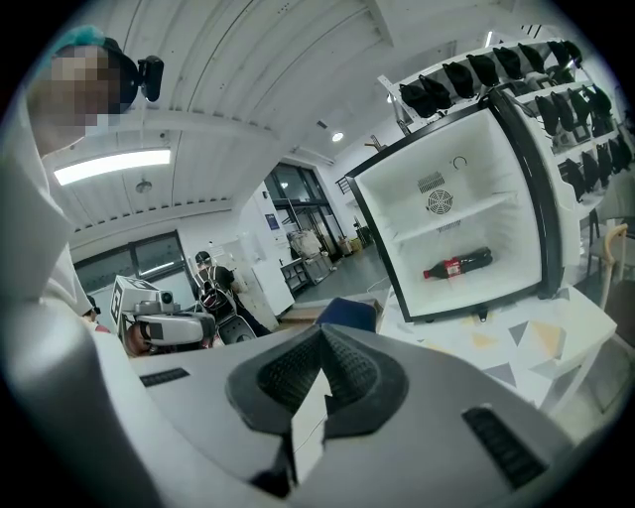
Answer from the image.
point (187, 273) observed depth - 2.05 meters.
direct distance point (191, 237)–point (378, 244) - 2.94 meters.
estimated 3D distance, point (427, 214) to point (262, 228) - 3.29 meters.
point (262, 228) distance from lens - 3.24 meters.
closer one (point (378, 244), point (191, 237)) - Point (378, 244).
